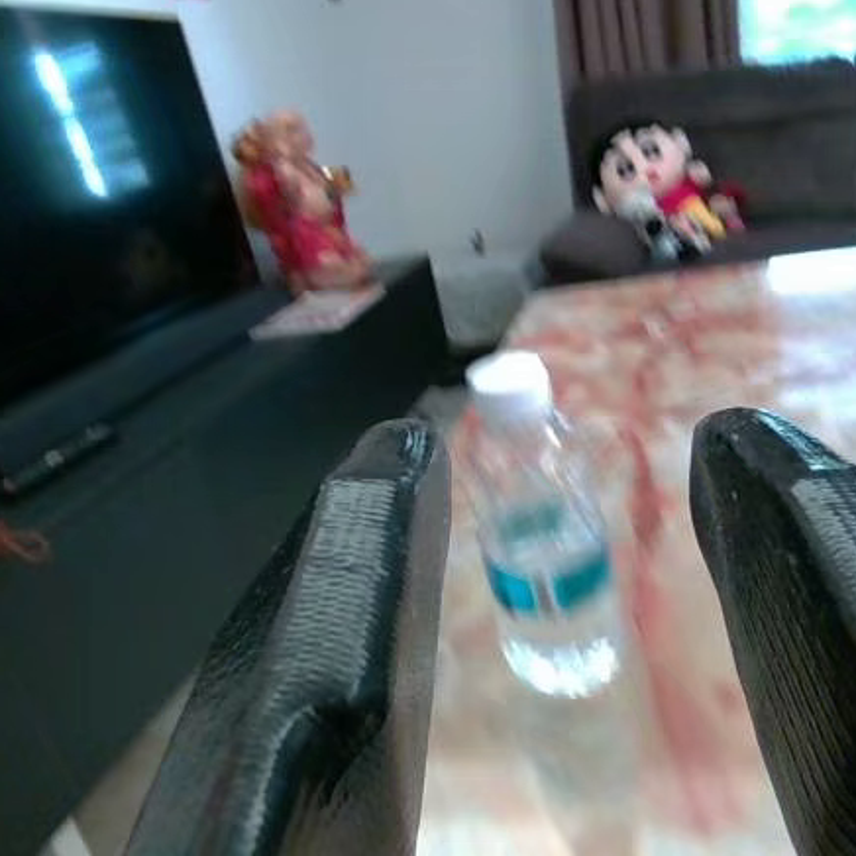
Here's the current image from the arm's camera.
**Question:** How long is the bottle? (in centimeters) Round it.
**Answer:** 15cm

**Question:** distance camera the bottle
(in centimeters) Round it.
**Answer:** 31cm

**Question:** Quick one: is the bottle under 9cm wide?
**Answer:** yes

